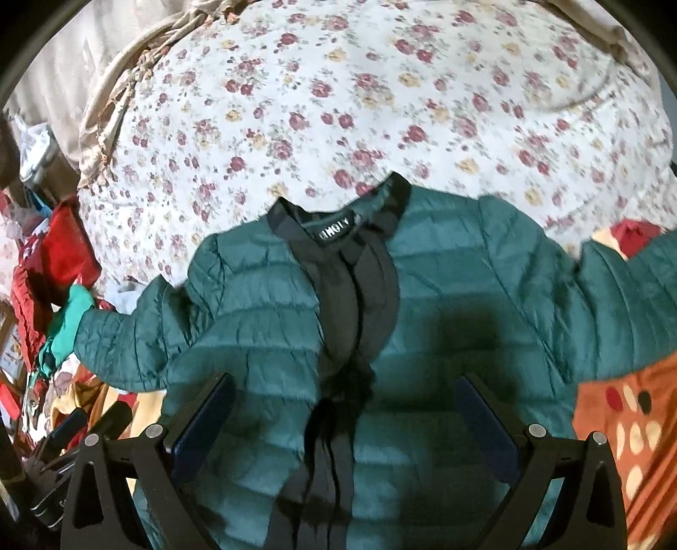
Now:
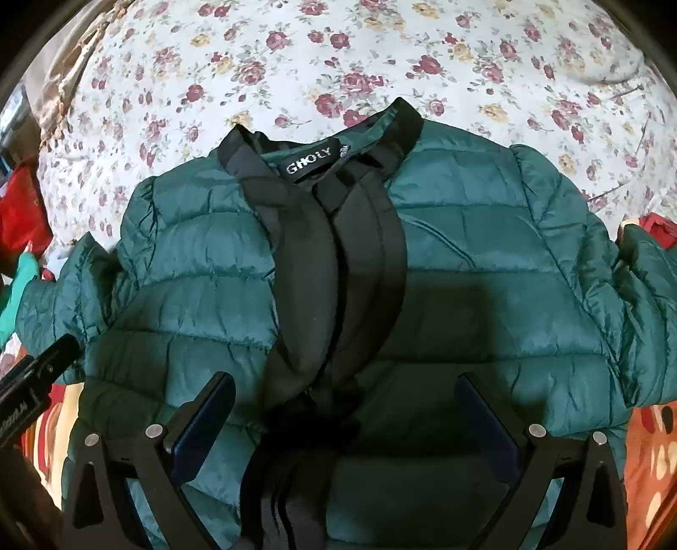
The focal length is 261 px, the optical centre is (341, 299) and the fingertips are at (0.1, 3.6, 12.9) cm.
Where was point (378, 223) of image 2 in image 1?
[381, 271]
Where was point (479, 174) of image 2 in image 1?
[448, 227]
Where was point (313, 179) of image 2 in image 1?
[338, 242]
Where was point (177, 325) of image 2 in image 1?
[252, 343]
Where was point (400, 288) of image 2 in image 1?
[395, 312]
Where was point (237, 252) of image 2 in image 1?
[292, 292]
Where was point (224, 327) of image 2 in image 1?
[288, 342]
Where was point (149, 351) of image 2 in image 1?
[231, 362]
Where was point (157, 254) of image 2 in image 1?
[227, 293]
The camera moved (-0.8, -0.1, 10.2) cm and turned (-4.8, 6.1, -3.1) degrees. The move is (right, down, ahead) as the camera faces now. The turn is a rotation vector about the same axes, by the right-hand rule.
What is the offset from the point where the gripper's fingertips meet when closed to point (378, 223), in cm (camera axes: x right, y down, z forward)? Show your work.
Match in image 1: (381, 271)
Lens distortion: small
Without the rotation = (381, 271) rotated by (4.8, -6.1, 3.1) degrees = (355, 251)
Shift in y = 251 - 223 = 28 px
Pixels from centre = 251 - 299 = -48 px
Depth = (focal length × move down - pixels from centre × move ahead) / shift = (261 × (-0.1) - (-48) × 10.2) / 28 = (-26.1 - (-489.6)) / 28 = 463.5 / 28 = 16.6 cm
Right of the camera ≈ 2.5 cm
Down from the camera ≈ -5.0 cm
From the fingertips = (right, down, depth) - fingertips = (2.5, -5.0, 16.6) - (0.1, 3.6, 12.9) = (2.4, -8.6, 3.7) cm
Between the fingers? no
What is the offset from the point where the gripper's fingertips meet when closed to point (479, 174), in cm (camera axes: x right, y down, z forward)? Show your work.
Match in image 1: (448, 227)
Lens distortion: too large to triangulate
Depth by eye ≈ 15.3 cm
Right of the camera ≈ 9.9 cm
Down from the camera ≈ -9.0 cm
From the fingertips = (right, down, depth) - fingertips = (9.9, -9.0, 15.3) - (0.1, 3.6, 12.9) = (9.8, -12.6, 2.4) cm
Between the fingers? no
